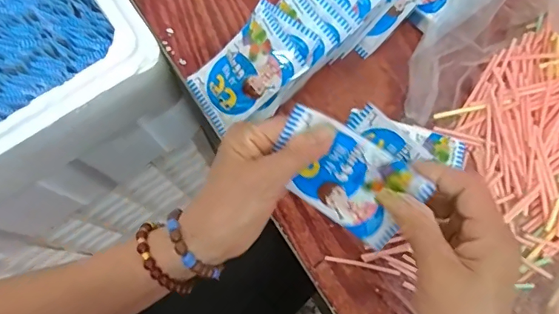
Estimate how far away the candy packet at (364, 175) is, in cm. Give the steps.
Opposite edges: (293, 107), (427, 201)
Physical span ≈ 11.1 cm
Span in pixels = √((427 − 293)² + (201 − 107)²) = 164 px
Focal length ≈ 470 px
Distance = focal length × physical span / span in pixels = 470 × 11.1 / 164 = 31.8 cm
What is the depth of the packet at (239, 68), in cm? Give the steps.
Opposite edges: (287, 33), (207, 119)
Physical span ≈ 10.5 cm
Span in pixels = √((287 − 207)² + (119 − 33)²) = 117 px
Distance = focal length × physical span / span in pixels = 470 × 10.5 / 117 = 42.2 cm
